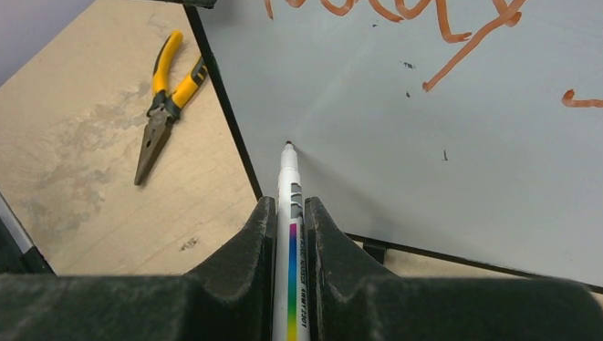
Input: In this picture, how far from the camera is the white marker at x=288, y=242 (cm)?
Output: 12 centimeters
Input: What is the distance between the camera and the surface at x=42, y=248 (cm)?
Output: 34 centimeters
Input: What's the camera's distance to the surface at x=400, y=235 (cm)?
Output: 23 centimeters
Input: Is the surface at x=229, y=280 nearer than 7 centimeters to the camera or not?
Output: no
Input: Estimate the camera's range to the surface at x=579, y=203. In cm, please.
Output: 17 centimeters
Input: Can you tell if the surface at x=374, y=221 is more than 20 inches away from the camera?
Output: no
